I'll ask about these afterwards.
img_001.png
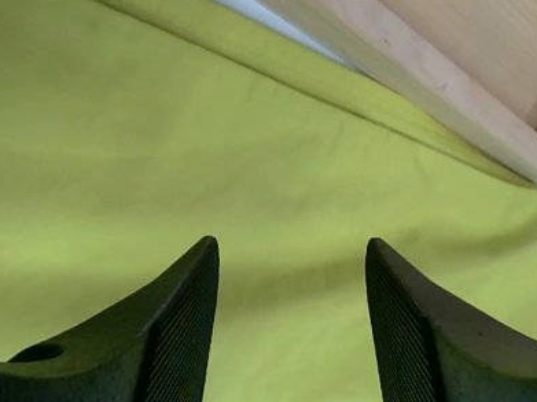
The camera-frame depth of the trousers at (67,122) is 209 millimeters.
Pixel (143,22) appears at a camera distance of 208 millimeters.
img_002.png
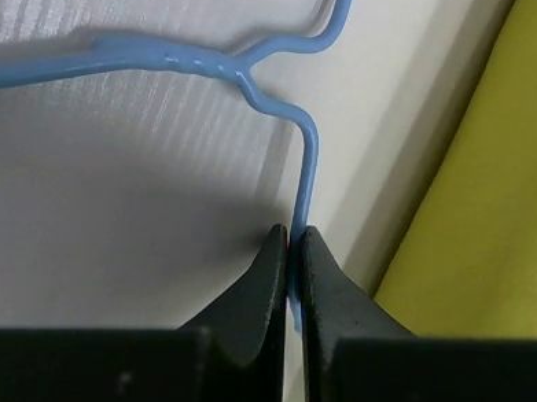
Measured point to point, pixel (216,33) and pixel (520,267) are 116 millimeters apart.
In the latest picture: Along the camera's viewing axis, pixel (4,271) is 102 millimeters out.
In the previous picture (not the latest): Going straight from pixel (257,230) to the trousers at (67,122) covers 106 millimeters.
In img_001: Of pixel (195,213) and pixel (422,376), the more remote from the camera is pixel (195,213).
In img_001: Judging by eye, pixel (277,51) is 241 millimeters from the camera.
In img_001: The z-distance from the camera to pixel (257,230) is 274 millimeters.
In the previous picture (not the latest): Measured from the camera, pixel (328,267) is 308 millimeters away.
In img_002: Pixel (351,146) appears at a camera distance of 156 millimeters.
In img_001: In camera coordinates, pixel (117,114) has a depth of 217 millimeters.
